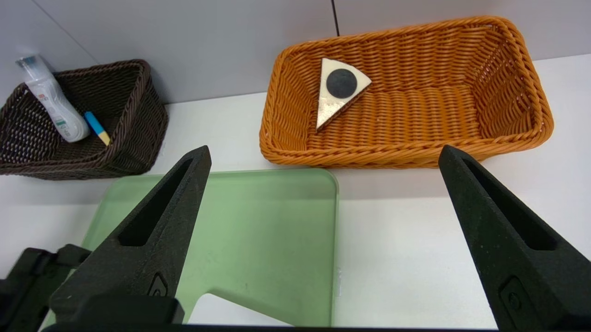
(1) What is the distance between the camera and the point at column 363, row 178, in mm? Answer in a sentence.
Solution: From the viewpoint of this photo, the point at column 363, row 178 is 395 mm away.
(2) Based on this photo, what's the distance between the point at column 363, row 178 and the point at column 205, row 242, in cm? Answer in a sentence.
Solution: A straight line from the point at column 363, row 178 to the point at column 205, row 242 would be 22.8 cm long.
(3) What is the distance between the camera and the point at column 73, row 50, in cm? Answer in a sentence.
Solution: The point at column 73, row 50 sits 48.5 cm from the camera.
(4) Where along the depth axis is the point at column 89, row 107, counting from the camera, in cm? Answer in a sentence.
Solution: From the viewpoint of this photo, the point at column 89, row 107 is 57.2 cm away.
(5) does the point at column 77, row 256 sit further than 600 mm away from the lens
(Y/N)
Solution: N.
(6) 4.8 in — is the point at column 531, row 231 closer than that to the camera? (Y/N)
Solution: Y.
